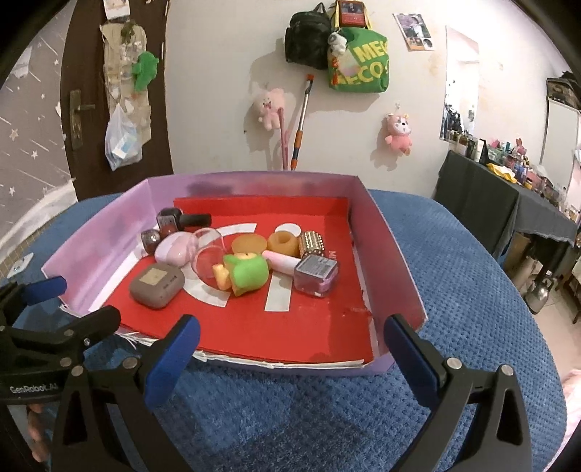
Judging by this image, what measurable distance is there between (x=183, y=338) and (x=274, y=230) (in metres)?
0.209

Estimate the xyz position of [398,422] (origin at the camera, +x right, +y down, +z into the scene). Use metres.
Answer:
(0.071, 0.114, 0.103)

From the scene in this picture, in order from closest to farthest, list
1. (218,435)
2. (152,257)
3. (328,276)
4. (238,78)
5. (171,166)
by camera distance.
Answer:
(218,435)
(328,276)
(152,257)
(238,78)
(171,166)

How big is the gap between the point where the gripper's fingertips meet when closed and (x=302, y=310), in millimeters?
56

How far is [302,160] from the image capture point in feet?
4.164

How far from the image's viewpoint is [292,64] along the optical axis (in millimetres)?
905

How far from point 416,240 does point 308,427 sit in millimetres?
270

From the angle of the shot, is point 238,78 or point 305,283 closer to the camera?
point 305,283

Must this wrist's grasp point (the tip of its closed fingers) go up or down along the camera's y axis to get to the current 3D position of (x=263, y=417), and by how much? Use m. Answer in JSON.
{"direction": "down", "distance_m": 0.069}

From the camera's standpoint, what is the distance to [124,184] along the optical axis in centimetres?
84.9

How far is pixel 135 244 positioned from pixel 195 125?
1.240 metres

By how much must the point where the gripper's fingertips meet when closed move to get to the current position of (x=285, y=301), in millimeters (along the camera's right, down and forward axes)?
(-6, 6, 62)

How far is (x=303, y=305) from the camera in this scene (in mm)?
187

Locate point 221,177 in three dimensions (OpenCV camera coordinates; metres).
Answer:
(-0.095, -0.102, 0.282)

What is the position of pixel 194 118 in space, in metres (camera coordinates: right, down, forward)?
(-0.605, -0.836, 1.112)

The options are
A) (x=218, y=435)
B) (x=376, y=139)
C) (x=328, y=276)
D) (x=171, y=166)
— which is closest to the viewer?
(x=218, y=435)

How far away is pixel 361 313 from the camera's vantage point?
173 millimetres

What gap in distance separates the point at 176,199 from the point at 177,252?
0.432 ft

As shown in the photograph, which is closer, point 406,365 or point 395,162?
point 406,365

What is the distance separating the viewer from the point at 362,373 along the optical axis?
0.428 feet

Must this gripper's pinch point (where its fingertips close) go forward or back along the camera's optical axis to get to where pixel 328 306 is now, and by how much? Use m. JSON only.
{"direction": "forward", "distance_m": 0.056}

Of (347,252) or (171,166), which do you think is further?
(171,166)

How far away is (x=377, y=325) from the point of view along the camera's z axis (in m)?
0.160

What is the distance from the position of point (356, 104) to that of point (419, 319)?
1.312m

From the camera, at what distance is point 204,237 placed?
0.761ft

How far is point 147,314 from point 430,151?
1592mm

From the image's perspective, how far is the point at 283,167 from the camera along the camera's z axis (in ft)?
3.976
